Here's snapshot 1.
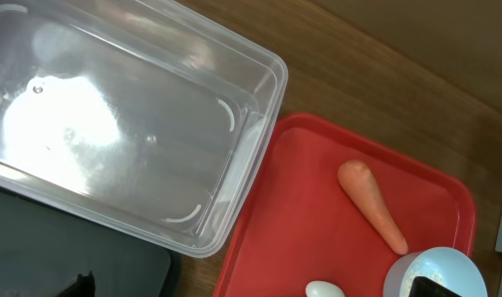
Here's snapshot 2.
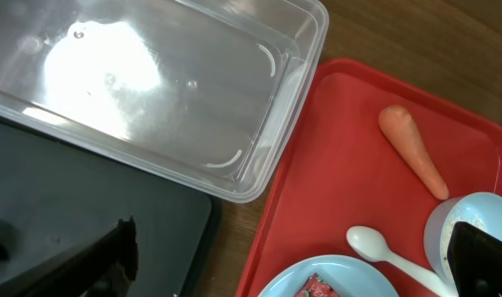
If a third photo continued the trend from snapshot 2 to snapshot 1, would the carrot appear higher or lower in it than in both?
Lower.
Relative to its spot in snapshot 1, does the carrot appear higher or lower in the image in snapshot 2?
Higher.
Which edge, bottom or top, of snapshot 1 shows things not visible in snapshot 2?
Top.
